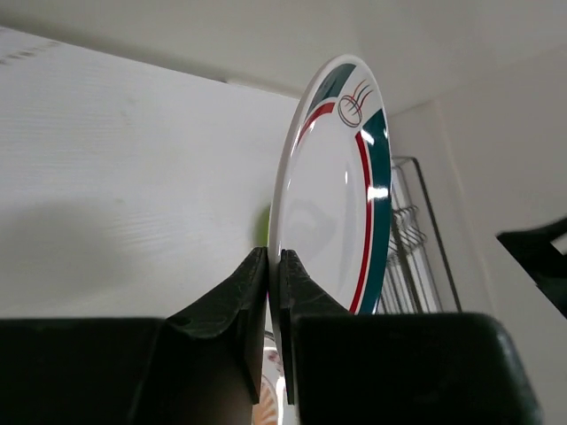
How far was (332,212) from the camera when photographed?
0.22m

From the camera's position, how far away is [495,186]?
35.37 inches

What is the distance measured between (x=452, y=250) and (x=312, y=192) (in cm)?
91.3

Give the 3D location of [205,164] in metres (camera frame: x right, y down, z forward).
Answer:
(-0.094, -0.062, 0.402)

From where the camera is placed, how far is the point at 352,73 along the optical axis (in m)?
0.19

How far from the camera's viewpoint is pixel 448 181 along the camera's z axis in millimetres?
959

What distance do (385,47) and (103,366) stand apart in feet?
1.90

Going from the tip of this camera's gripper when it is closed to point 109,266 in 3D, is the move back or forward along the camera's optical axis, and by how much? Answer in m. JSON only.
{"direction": "forward", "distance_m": 0.137}

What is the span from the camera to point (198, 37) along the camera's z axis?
360 mm

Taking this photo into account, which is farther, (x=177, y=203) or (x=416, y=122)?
(x=416, y=122)

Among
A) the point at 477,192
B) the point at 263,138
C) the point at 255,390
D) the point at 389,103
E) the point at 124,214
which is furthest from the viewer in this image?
the point at 477,192

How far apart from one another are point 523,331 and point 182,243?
3.170 feet

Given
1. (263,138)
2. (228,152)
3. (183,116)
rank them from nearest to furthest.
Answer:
(183,116) < (228,152) < (263,138)

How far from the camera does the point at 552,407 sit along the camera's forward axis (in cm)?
90.2

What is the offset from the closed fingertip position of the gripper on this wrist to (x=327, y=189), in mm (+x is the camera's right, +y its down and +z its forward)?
(31, -33, 63)

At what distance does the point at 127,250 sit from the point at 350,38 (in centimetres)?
38.1

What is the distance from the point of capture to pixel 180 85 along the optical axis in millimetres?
400

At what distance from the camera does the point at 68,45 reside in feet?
1.00

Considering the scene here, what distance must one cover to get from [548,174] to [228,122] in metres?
0.81

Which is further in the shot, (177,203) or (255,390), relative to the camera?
(177,203)

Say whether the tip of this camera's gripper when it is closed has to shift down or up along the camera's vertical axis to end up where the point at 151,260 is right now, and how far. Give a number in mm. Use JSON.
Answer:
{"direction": "down", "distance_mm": 24}

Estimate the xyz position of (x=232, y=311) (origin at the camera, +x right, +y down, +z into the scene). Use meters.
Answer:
(-0.012, 0.022, 0.081)

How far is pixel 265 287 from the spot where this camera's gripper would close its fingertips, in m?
0.03

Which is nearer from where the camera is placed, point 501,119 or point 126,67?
point 126,67

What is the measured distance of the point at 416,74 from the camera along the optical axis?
685mm

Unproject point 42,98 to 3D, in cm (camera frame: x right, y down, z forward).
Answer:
(-19.6, -9.5, 27.6)

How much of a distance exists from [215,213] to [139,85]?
15.5 centimetres
